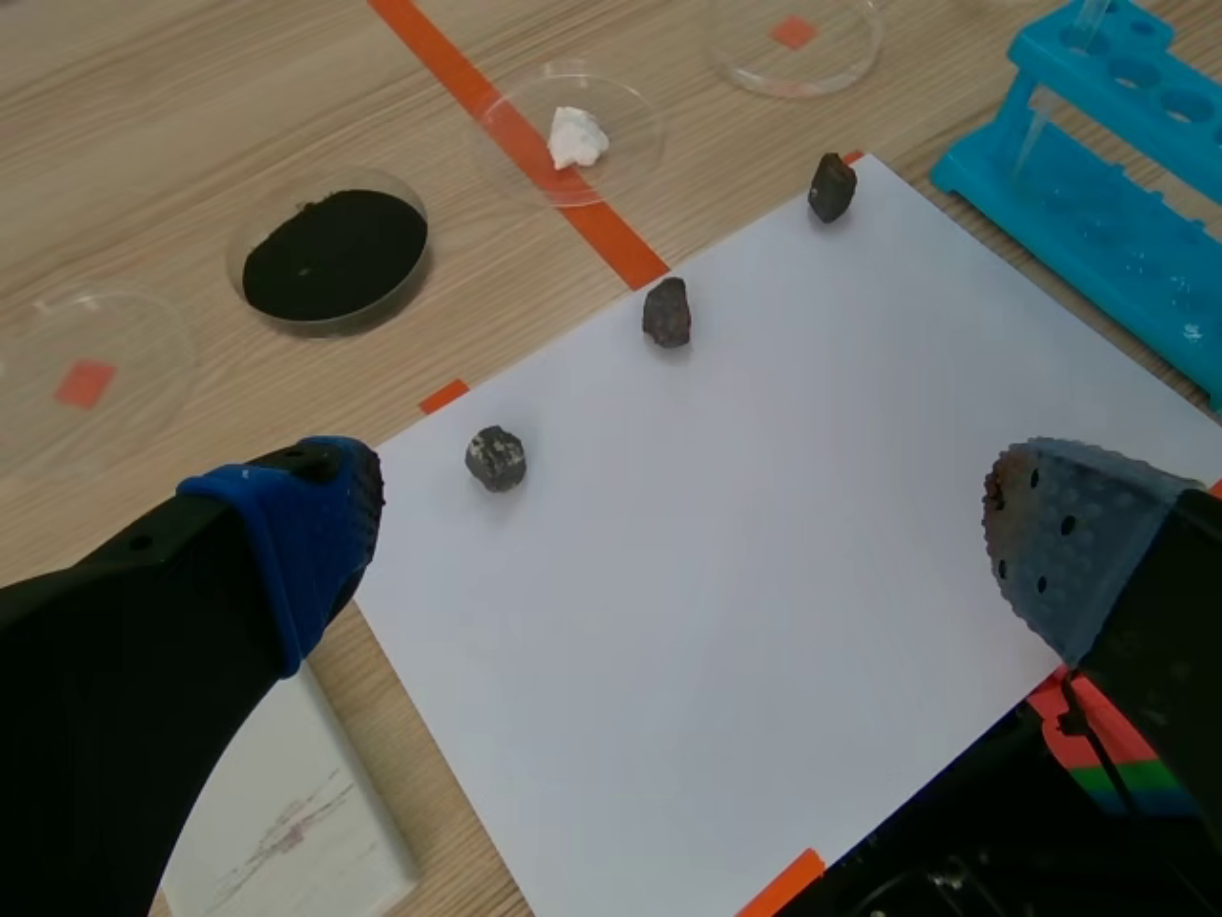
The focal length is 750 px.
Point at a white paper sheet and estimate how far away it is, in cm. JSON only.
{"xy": [690, 658], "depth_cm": 25.1}
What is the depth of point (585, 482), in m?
0.281
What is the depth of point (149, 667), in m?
0.070
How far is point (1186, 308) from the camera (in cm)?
28.9
